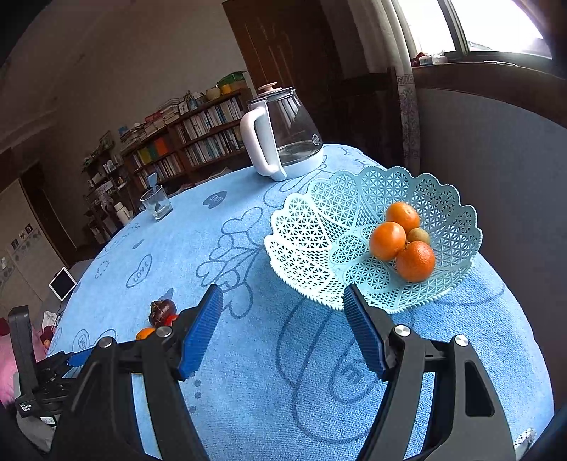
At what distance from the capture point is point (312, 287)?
188mm

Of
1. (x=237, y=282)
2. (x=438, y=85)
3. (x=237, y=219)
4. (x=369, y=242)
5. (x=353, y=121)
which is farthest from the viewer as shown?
(x=353, y=121)

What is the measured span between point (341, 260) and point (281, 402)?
0.512 ft

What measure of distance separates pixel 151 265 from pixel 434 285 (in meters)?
0.423

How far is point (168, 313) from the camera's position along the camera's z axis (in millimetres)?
215

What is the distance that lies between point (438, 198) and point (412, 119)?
3.134 ft

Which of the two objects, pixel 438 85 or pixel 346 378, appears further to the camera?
pixel 438 85

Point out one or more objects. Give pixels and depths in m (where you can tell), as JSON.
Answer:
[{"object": "glass kettle", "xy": [284, 135]}, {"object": "pale blue lattice basket", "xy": [312, 234], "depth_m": 0.260}]

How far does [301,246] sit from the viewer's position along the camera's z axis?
0.242 metres

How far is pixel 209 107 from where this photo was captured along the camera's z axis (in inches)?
64.71

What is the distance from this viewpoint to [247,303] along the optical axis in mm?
226

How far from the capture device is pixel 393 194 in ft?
0.838

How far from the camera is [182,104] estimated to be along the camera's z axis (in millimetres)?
1620

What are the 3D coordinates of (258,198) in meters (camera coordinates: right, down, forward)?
(-0.043, -0.065, 0.411)

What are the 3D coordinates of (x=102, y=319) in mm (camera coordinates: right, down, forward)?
(-313, 153, 264)

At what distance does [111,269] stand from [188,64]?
2074 millimetres

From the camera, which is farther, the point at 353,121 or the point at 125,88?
the point at 125,88

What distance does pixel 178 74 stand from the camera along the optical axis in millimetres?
1532
